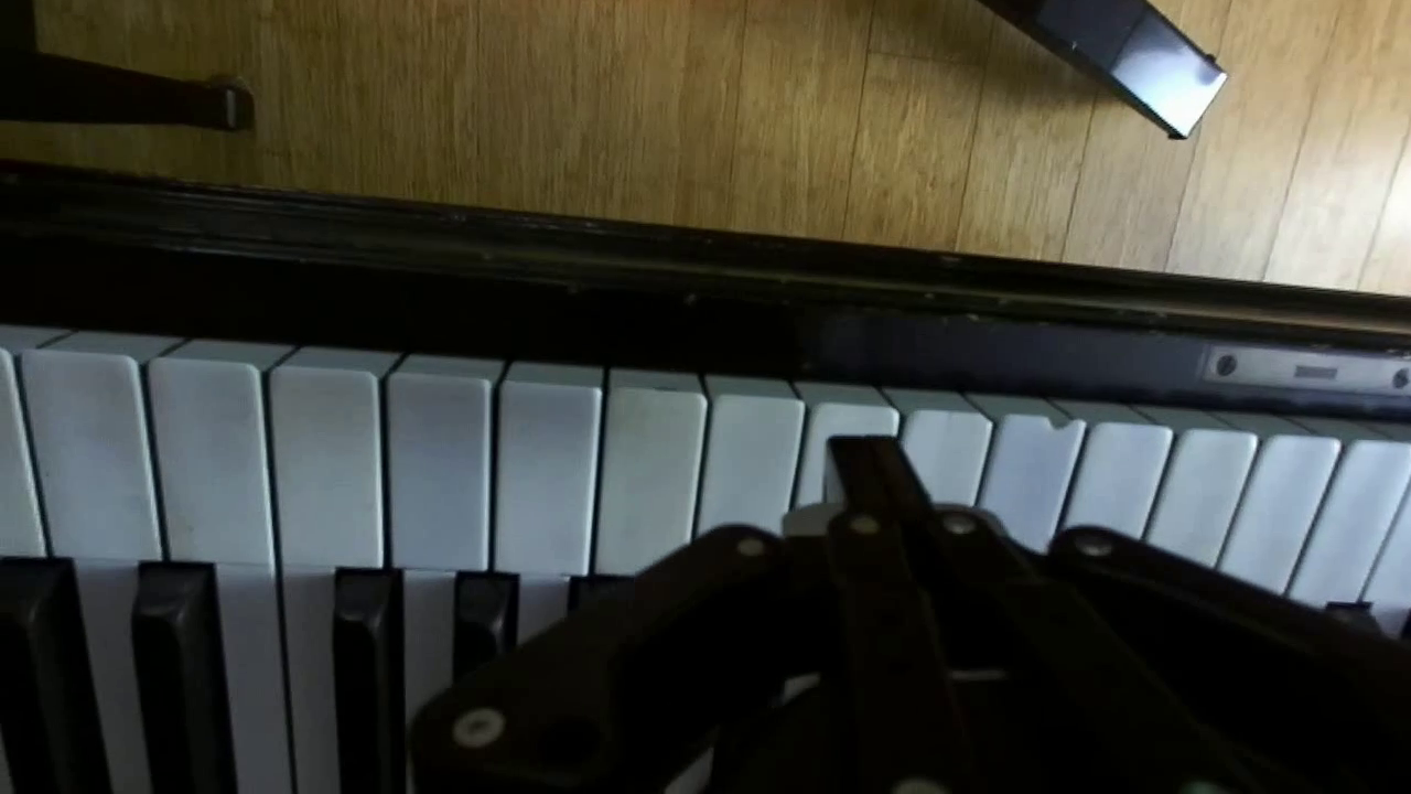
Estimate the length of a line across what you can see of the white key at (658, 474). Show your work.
Physical span: about 2.2 cm
Endpoints: (602, 470), (698, 478)
Span in the image = sqrt((698 - 602)^2 + (478 - 470)^2) = 96 px
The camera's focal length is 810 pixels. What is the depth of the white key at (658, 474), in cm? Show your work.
Depth = focal length * physical span / span in the image = 810 * 2.2 / 96 = 18.6 cm
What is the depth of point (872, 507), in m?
0.13
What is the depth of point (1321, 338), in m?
0.22
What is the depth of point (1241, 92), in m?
0.92
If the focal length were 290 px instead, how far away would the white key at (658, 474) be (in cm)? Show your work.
Depth = focal length * physical span / span in the image = 290 * 2.2 / 96 = 6.6 cm
